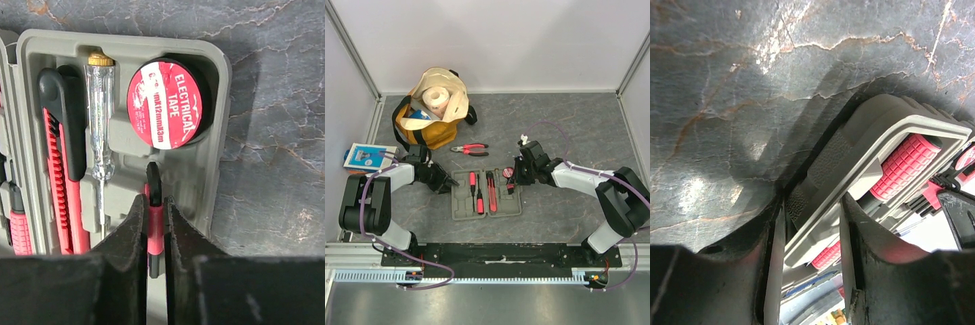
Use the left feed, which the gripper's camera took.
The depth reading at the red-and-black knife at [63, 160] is 0.178 metres.
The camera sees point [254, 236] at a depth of 0.162 metres.
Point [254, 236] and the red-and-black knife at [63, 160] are 0.123 metres apart.
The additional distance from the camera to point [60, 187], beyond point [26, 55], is 0.030 metres.
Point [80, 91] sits 0.161 metres from the camera.
